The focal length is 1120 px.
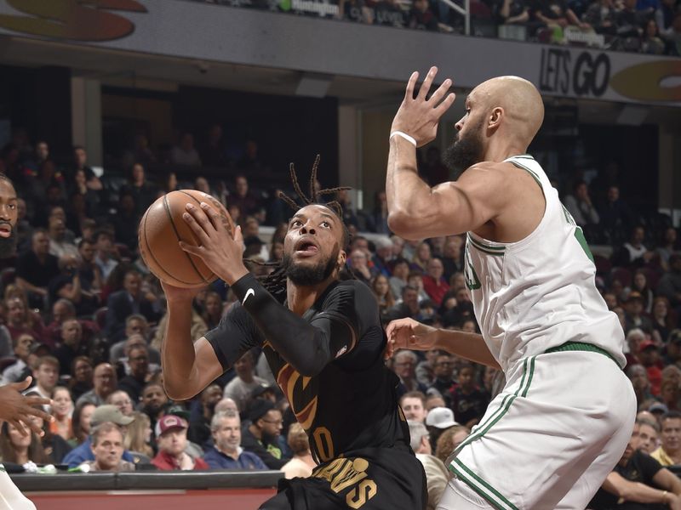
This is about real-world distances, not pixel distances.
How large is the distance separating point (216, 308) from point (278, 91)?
7.04 m

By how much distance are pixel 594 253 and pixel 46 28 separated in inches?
356

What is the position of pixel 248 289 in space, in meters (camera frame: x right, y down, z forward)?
(-0.29, 0.11, 3.49)

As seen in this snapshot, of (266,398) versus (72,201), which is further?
(72,201)

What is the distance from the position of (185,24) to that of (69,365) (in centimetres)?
584

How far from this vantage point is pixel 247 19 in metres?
14.4

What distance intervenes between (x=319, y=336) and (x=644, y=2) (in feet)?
53.8

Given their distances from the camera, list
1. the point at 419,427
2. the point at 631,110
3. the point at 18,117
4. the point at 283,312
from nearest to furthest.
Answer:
the point at 283,312 < the point at 419,427 < the point at 18,117 < the point at 631,110

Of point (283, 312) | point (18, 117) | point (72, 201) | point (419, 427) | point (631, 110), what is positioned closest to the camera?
point (283, 312)

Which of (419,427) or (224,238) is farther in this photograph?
(419,427)

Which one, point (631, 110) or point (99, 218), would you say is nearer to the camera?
point (99, 218)

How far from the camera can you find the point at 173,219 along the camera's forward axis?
3.73 metres

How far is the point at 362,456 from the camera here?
12.4 feet

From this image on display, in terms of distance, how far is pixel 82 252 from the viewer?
1130cm

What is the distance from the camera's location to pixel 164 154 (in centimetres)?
1594

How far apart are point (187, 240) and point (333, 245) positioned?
587 mm

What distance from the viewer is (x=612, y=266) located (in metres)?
16.7

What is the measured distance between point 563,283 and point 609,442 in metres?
0.51

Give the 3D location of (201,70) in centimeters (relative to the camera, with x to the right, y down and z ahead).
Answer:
(-198, -262, 1600)

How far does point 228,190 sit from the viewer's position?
15102 millimetres

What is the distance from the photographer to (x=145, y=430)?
8.07 metres

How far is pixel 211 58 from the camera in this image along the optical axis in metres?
14.3

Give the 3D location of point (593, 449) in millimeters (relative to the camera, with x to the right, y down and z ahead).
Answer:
(771, 592, 3422)
